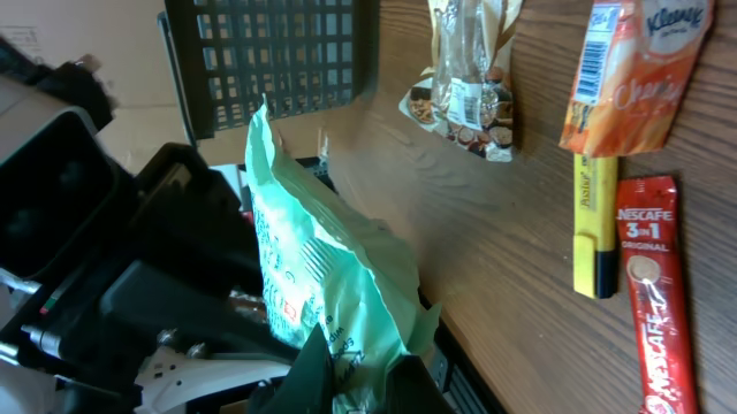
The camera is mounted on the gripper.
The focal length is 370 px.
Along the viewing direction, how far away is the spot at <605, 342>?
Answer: 25.9 cm
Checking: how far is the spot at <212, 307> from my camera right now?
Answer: 13.8 cm
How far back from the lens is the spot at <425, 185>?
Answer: 48.1 cm
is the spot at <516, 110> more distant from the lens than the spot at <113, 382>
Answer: Yes
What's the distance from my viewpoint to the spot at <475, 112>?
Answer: 31.0 cm
